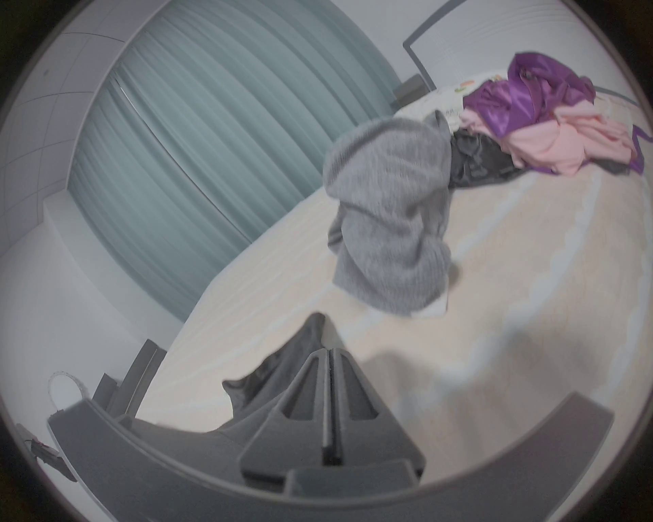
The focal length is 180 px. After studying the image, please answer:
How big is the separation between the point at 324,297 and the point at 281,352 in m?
0.079

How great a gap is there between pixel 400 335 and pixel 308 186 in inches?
50.69

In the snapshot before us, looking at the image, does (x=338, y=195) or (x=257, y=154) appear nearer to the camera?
(x=338, y=195)

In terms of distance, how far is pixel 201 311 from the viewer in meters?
0.668

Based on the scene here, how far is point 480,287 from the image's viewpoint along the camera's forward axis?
10.0cm

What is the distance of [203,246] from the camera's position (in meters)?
1.396

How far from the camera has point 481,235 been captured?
0.126 metres

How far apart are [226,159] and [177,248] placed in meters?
0.989

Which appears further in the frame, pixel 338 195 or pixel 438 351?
pixel 338 195

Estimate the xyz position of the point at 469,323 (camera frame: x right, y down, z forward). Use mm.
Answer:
(93, 40, 91)

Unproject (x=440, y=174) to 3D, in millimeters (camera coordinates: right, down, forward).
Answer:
(127, -96, 162)

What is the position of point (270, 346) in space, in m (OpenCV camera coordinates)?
(-0.069, 0.106, 0.200)

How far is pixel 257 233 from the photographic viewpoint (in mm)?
1389

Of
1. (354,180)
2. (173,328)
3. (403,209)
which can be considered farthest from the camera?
(173,328)

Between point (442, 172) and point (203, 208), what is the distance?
5.198 feet

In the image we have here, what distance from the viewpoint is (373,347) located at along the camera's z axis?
123 millimetres

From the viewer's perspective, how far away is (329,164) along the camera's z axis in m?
0.191

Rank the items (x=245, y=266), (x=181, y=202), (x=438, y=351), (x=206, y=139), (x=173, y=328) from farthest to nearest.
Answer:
(x=173, y=328), (x=181, y=202), (x=206, y=139), (x=245, y=266), (x=438, y=351)

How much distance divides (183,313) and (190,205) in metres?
1.472

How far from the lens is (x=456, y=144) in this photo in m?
0.181

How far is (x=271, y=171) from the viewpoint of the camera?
1.158 meters

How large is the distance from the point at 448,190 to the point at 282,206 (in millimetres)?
1261

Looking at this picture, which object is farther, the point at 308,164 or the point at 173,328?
the point at 173,328
